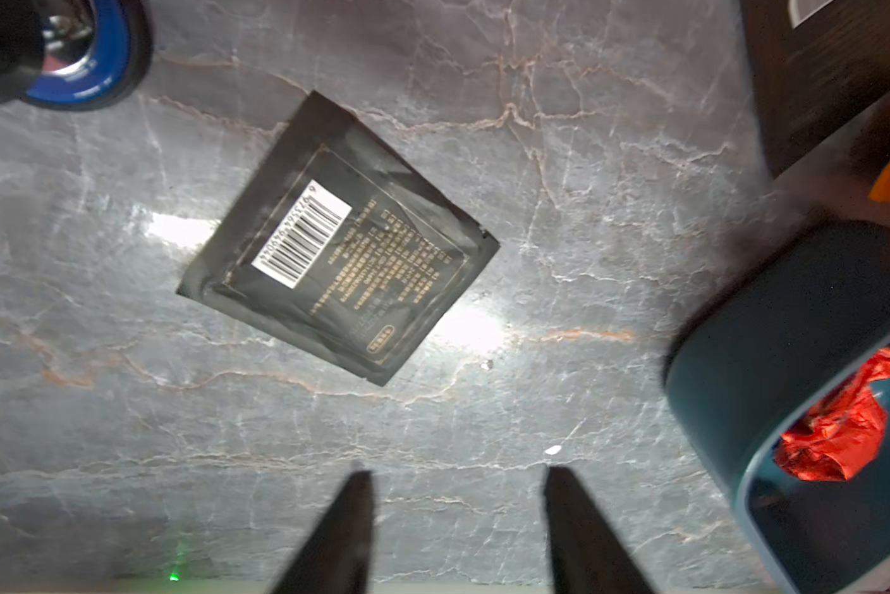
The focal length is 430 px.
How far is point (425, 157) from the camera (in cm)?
15.4
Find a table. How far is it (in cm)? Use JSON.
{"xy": [514, 68], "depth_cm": 15.0}
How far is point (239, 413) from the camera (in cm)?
17.5
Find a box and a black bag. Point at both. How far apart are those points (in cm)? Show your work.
Box: pixel (777, 345), depth ≈ 19.1 cm
Black bag: pixel (336, 240), depth ≈ 15.7 cm
Offset in the image plane ≈ 19.3 cm
Depth offset = 19.1 − 15.7 = 3.4 cm
Distance = √(offset in the image plane² + depth offset²) = √(19.3² + 3.4²) = 19.6 cm
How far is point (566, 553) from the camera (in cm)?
7.8
